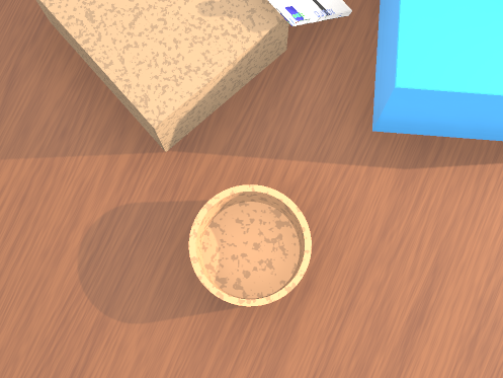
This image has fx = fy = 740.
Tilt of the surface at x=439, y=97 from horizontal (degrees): 90 degrees
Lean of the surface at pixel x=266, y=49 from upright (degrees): 0 degrees
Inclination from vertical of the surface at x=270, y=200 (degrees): 7 degrees
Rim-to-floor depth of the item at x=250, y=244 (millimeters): 20 mm
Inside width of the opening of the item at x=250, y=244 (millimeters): 57 mm
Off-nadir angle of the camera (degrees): 12 degrees
